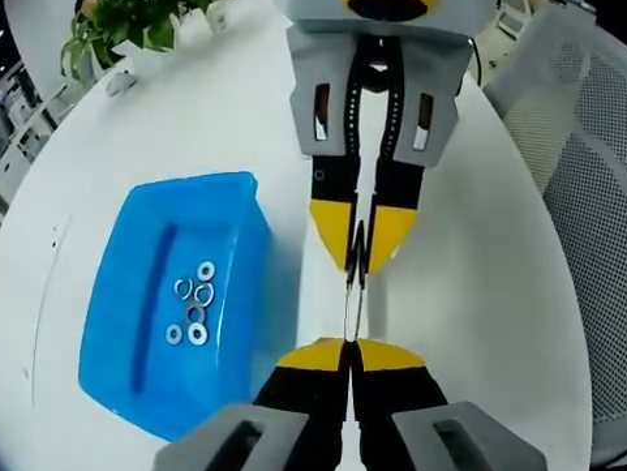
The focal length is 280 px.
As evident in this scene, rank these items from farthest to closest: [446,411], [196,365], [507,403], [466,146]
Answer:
[466,146], [196,365], [507,403], [446,411]

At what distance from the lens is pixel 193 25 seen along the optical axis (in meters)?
0.765

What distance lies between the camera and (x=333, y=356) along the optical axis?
9.7 centimetres

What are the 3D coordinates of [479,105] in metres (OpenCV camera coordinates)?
(0.190, -0.151, 0.251)

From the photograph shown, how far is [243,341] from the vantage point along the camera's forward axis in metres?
0.151

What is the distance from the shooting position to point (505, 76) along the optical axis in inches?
9.15

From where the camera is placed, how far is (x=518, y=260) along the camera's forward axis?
159 millimetres

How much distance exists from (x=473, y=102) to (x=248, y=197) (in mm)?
276

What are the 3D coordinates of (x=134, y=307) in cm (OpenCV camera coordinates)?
(-14.5, 5.9, 18.3)

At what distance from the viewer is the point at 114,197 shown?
27.8cm

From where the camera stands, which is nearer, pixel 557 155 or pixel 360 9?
pixel 360 9

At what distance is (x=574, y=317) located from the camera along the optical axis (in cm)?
12.5

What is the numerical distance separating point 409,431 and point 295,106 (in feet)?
0.426

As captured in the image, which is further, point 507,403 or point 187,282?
point 187,282

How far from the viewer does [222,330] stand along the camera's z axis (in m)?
0.128

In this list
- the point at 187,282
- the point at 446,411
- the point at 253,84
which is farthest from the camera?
the point at 253,84

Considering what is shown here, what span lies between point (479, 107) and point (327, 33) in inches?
9.67

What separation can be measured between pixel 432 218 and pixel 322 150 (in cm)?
11.1

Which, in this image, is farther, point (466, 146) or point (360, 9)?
point (466, 146)

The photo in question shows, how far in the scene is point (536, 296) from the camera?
14.2cm

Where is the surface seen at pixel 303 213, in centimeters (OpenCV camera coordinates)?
(-0.8, -1.7, 21.4)

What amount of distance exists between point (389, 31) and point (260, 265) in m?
0.158

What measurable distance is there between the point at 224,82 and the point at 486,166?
38.3 cm
